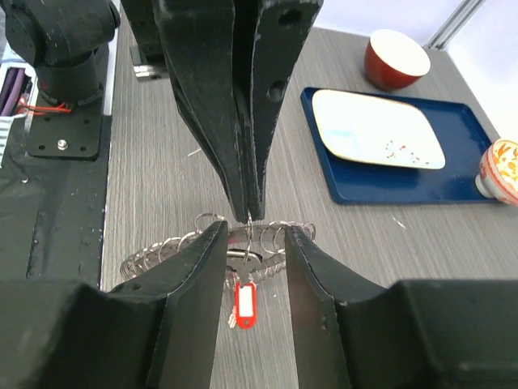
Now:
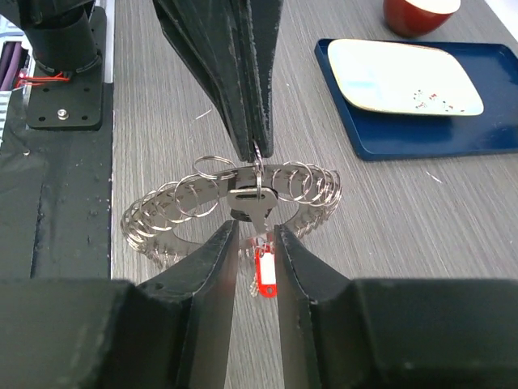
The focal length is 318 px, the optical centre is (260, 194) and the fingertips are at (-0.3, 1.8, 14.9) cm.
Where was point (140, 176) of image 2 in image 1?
[132, 208]
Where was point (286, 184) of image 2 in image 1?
[272, 238]
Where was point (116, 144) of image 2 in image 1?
[111, 176]
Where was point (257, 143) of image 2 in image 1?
[251, 211]
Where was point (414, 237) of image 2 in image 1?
[379, 277]
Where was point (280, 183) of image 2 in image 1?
[267, 237]
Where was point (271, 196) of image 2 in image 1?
[256, 261]
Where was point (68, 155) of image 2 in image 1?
[64, 184]
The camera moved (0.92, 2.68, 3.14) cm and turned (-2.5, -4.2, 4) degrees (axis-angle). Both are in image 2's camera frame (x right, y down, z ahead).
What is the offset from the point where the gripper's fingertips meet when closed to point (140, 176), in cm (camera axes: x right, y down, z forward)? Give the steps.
In image 1: (132, 208)
Lens distortion: small
Without the rotation = (132, 208) rotated by (2.5, 4.2, -4) degrees = (159, 202)
Disparity in y = 202 - 176 = 26 px
Pixels from centre = 202 - 194 = 8 px
Depth = (focal length × move down - pixels from centre × move ahead) / disparity = (318 × 2.68 - 8 × 3.14) / 26 = (852.24 - 25.12) / 26 = 827.12 / 26 = 31.8 cm
Right of the camera = (x - centre x) × depth / focal length = (140 - 260) × 31.8 / 318 = -12.0 cm
Down from the camera = (y - centre y) × depth / focal length = (176 - 194) × 31.8 / 318 = -1.8 cm
From the fingertips = (right, down, depth) - fingertips = (-12.0, -1.8, 31.8) - (-0.3, 1.8, 14.9) = (-11.7, -3.6, 16.9) cm
If I closed now, would that point be between the fingertips? no
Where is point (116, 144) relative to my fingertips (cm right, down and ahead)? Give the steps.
In image 1: (111, 176)
Lens distortion: small
Without the rotation = (111, 176) rotated by (2.5, 4.2, -4) degrees = (137, 172)
Disparity in y = 172 - 144 = 28 px
Pixels from centre = 172 - 194 = -22 px
Depth = (focal length × move down - pixels from centre × move ahead) / disparity = (318 × 2.68 - (-22) × 3.14) / 28 = (852.24 - (-69.08)) / 28 = 921.32 / 28 = 32.9 cm
Right of the camera = (x - centre x) × depth / focal length = (116 - 260) × 32.9 / 318 = -14.9 cm
Down from the camera = (y - centre y) × depth / focal length = (144 - 194) × 32.9 / 318 = -5.2 cm
From the fingertips = (right, down, depth) - fingertips = (-14.9, -5.2, 32.9) - (-0.3, 1.8, 14.9) = (-14.6, -7.0, 18.0) cm
If I closed now, would that point be between the fingertips? no
